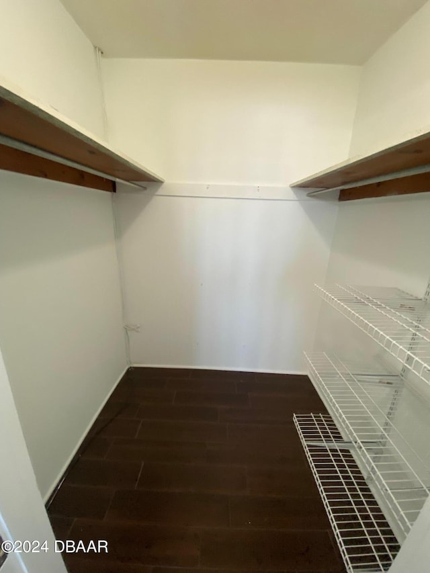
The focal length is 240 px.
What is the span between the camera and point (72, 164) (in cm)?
107

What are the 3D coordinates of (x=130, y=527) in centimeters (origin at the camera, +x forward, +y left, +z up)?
(115, 42, -118)

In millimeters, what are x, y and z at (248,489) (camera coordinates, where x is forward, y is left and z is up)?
(1337, -193, -1152)

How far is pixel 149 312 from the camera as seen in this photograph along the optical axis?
2.17 metres

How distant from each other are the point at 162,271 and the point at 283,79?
1659mm

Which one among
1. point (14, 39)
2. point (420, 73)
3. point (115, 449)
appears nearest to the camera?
point (14, 39)

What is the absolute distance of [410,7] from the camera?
3.79 ft

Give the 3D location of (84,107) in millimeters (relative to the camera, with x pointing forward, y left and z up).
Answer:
(1492, 824, 1132)

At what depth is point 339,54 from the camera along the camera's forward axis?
4.93ft

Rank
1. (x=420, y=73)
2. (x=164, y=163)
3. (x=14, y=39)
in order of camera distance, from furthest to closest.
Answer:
(x=164, y=163)
(x=420, y=73)
(x=14, y=39)

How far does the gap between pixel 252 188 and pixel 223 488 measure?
199cm

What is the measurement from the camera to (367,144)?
155 cm

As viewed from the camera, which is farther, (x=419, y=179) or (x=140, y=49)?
(x=140, y=49)

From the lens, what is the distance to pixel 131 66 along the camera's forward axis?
1639mm

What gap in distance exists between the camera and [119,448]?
1534 millimetres

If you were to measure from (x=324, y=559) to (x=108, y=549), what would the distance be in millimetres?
989

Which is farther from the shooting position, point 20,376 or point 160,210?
point 160,210

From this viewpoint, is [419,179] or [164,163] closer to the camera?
[419,179]

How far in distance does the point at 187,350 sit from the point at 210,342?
0.80 ft

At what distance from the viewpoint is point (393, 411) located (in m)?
1.21

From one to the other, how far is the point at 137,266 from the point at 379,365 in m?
1.86

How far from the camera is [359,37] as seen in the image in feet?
4.45

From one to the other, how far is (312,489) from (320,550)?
0.85 ft
